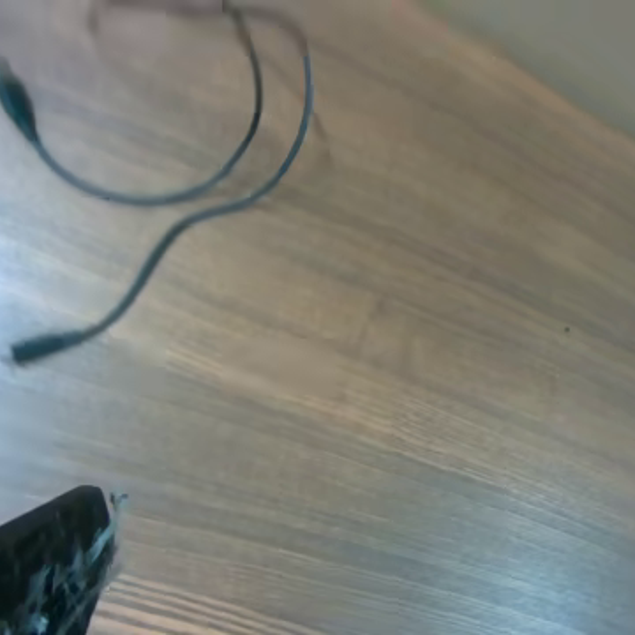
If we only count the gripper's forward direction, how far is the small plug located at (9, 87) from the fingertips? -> Looks like 311 mm.
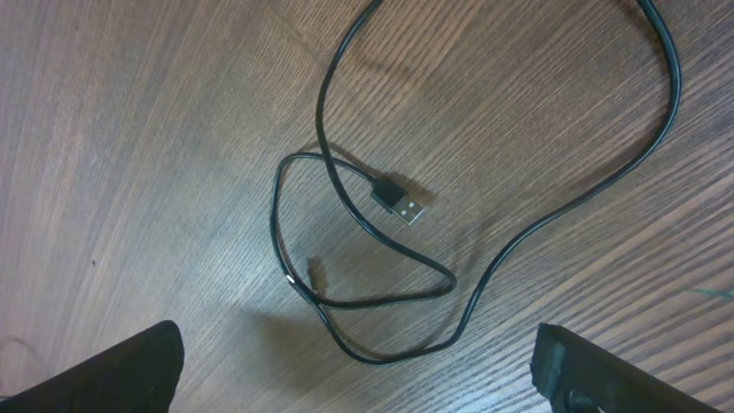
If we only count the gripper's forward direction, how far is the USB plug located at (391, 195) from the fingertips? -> Looks like 113 mm.
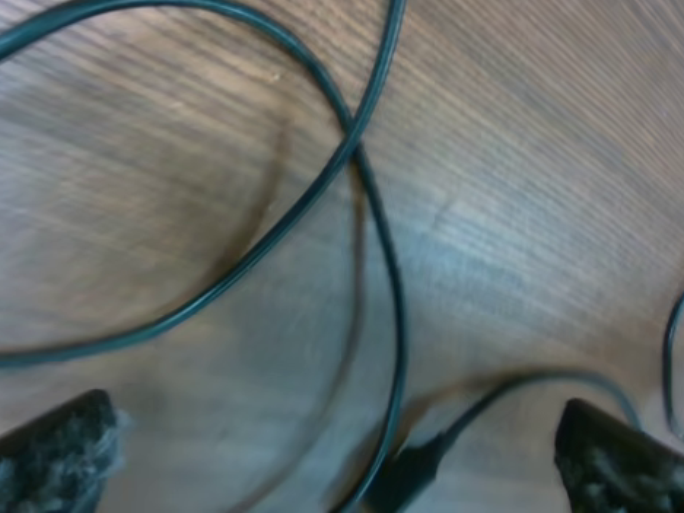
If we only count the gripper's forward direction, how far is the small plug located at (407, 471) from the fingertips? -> Looks like 48 mm.
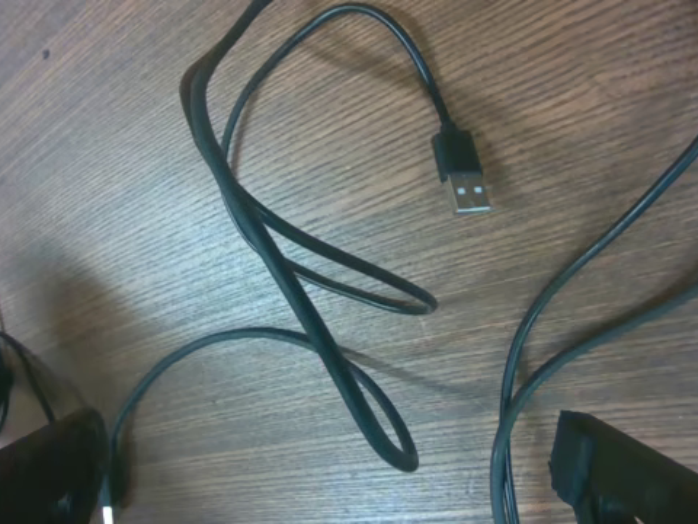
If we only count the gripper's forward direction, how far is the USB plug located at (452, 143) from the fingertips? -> Looks like 89 mm.
